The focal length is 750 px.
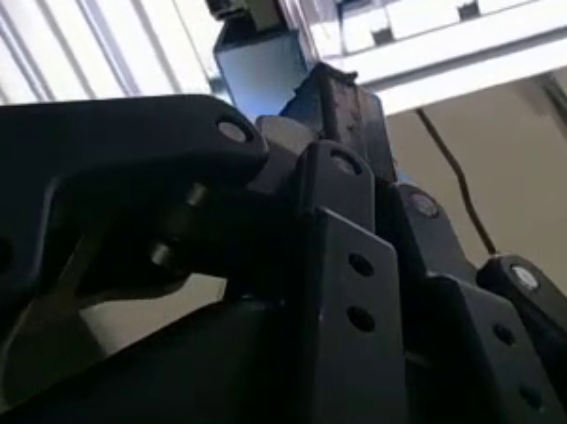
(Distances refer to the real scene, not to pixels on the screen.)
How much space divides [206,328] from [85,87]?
0.978 ft

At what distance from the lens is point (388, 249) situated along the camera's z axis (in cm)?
10.2

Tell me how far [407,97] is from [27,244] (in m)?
0.291

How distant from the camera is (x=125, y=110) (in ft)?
0.339

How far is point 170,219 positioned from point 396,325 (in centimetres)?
3.7

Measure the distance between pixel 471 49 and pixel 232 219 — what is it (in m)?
0.260

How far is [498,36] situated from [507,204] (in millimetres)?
1035

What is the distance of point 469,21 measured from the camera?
330 millimetres

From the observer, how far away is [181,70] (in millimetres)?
353

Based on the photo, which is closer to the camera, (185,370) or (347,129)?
(185,370)

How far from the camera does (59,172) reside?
0.087 m

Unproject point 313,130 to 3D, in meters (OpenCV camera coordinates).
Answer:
(0.006, -0.016, 0.142)

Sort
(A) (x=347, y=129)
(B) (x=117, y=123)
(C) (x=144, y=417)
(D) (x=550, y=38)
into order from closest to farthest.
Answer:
(C) (x=144, y=417) → (B) (x=117, y=123) → (A) (x=347, y=129) → (D) (x=550, y=38)

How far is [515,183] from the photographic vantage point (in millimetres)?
1288

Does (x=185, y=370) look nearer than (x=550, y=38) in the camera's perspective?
Yes

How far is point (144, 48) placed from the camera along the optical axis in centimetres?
34.6

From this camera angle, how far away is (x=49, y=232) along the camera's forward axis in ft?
0.293

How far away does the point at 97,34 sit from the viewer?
34.3 cm

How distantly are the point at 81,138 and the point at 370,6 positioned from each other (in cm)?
24.8

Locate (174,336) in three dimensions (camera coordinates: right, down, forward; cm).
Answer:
(-1.2, 1.3, 8.3)

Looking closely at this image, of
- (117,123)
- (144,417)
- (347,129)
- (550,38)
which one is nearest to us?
(144,417)

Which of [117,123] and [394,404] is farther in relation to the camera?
[117,123]

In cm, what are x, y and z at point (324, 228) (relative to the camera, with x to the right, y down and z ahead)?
(0.5, 0.2, 9.7)
